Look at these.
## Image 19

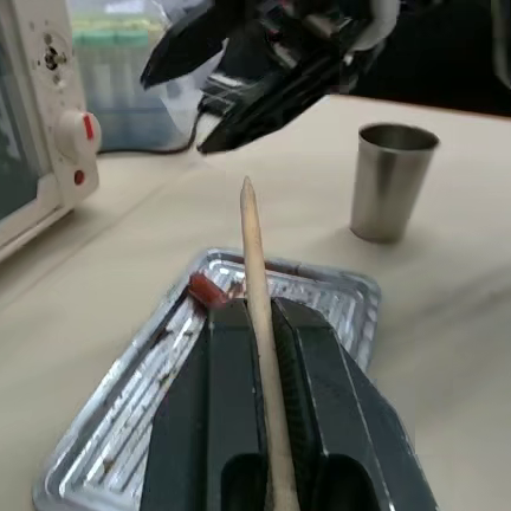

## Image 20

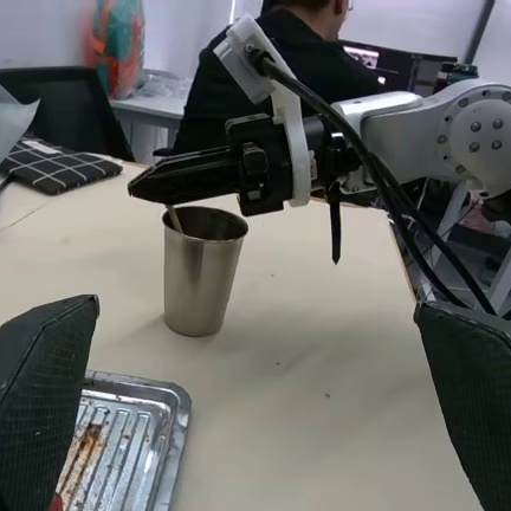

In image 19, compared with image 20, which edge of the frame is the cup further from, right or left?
Left
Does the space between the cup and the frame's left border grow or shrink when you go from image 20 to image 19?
Grow
